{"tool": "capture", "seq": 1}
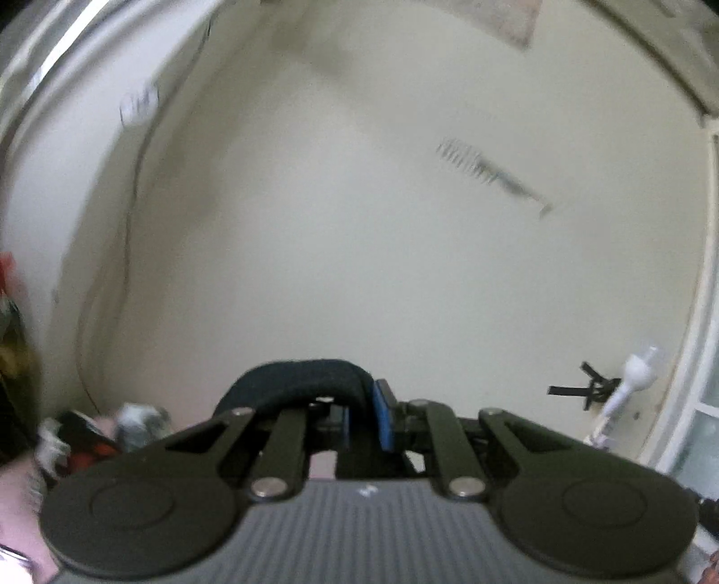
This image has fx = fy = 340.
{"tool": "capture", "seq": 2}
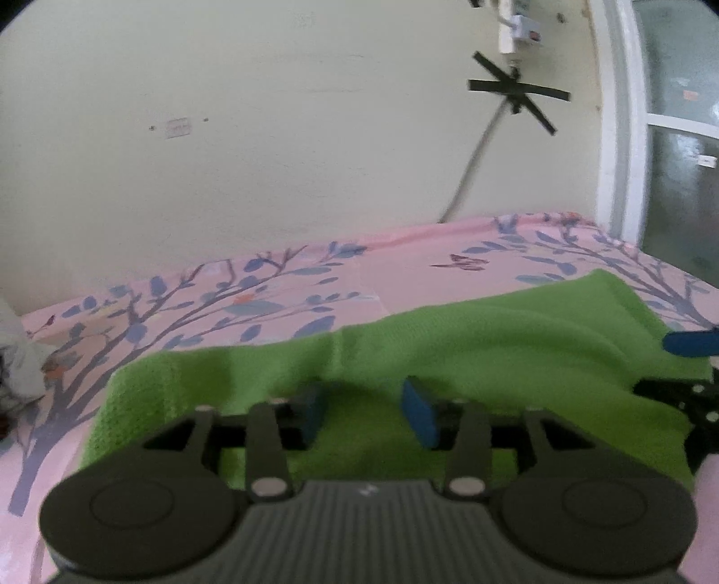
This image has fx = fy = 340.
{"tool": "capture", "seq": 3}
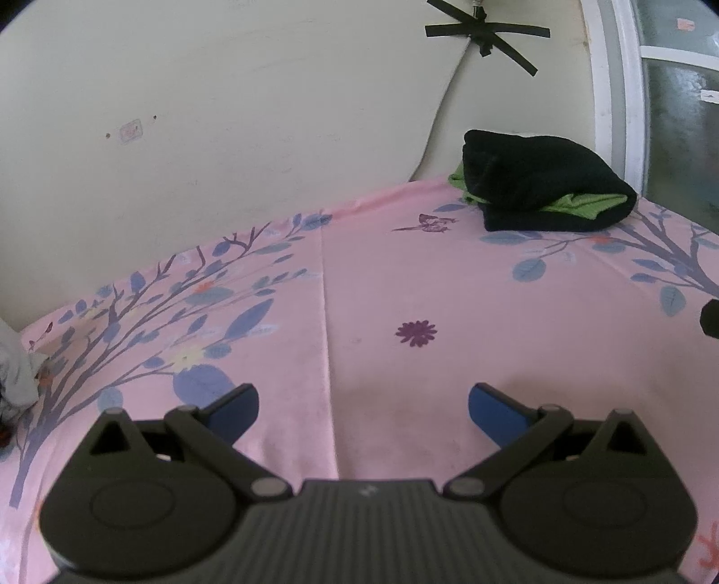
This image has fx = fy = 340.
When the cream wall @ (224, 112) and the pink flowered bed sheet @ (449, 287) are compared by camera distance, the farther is the cream wall.
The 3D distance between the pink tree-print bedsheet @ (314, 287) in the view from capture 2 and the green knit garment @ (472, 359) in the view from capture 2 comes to 24.5 centimeters.
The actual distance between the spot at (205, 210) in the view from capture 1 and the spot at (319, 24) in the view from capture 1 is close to 47.3 centimeters.
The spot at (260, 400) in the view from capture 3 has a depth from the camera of 19.1 centimeters.
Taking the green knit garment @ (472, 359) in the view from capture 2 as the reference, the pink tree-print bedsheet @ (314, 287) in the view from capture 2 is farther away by 21.2 centimeters.
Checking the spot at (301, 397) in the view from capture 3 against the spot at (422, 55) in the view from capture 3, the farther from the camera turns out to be the spot at (422, 55) in the view from capture 3.
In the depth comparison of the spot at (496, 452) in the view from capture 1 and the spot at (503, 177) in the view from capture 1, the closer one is the spot at (496, 452) in the view from capture 1.
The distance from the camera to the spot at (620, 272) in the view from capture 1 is 58.1 centimeters.
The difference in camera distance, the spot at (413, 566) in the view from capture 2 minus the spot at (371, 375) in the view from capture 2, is -11.9 centimeters.
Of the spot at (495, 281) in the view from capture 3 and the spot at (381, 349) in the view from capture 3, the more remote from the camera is the spot at (495, 281) in the view from capture 3.
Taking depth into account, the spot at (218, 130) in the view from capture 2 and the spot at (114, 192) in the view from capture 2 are 17.8 centimeters apart.
